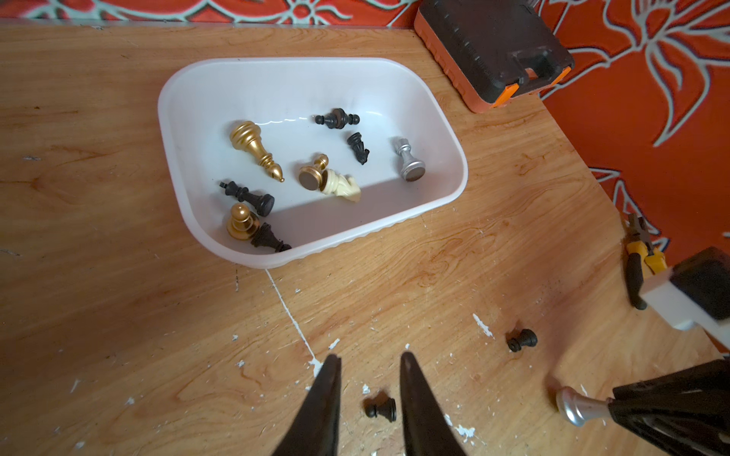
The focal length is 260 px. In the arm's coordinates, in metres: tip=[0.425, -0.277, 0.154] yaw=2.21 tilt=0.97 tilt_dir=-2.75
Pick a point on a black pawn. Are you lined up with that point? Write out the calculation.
Black pawn: at (382, 408)
Spot straight below the gripper: (315, 359)
Error right in the picture ≈ 0.056 m
Error up in the picture ≈ -0.033 m
Picture right, in the arm's axes = (cos(yaw), sin(yaw)) = (cos(2.21), sin(2.21)) = (-0.597, 0.803)
Picture up, in the arm's axes = (-sin(yaw), cos(yaw)) = (-0.803, -0.597)
Move = error right × picture right + error up × picture up = 0.056 × (-0.597, 0.803) + (-0.033) × (-0.803, -0.597) = (-0.007, 0.065) m
New position = tip + move = (0.425, -0.277) + (-0.007, 0.065) = (0.418, -0.212) m
Length of the move = √((-0.007)² + 0.065²) = 0.065 m
Lined up (within 0.02 m)? 0.065 ≥ 0.02, so no
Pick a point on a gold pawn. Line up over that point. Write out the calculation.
Gold pawn: at (238, 222)
Spot straight below the gripper: (315, 359)
Error right in the picture ≈ -0.075 m
Error up in the picture ≈ 0.094 m
Picture right, in the arm's axes = (cos(yaw), sin(yaw)) = (cos(2.21), sin(2.21)) = (-0.597, 0.803)
Picture up, in the arm's axes = (-sin(yaw), cos(yaw)) = (-0.803, -0.597)
Move = error right × picture right + error up × picture up = -0.075 × (-0.597, 0.803) + 0.094 × (-0.803, -0.597) = (-0.031, -0.116) m
New position = tip + move = (0.425, -0.277) + (-0.031, -0.116) = (0.394, -0.393) m
Length of the move = √((-0.031)² + (-0.116)²) = 0.120 m
Lined up to begin with (within 0.02 m)? 0.120 ≥ 0.02, so no
